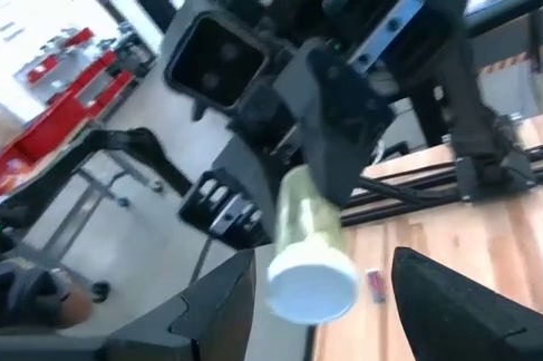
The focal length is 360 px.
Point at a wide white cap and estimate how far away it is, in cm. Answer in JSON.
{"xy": [313, 279], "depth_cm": 10.7}
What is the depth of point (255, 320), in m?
1.999
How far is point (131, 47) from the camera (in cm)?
500.5
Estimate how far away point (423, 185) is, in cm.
78.1
